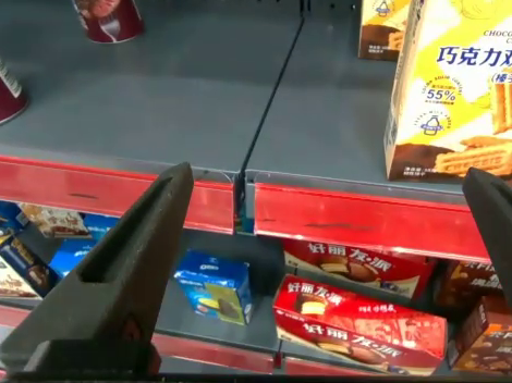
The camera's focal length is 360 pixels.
If you measured the red pack at (380, 334) with a tape, what would you get along its longest side, in cm?
23.9

So how far away from us is the red pack at (380, 334) in this picture, in cm?
49.4

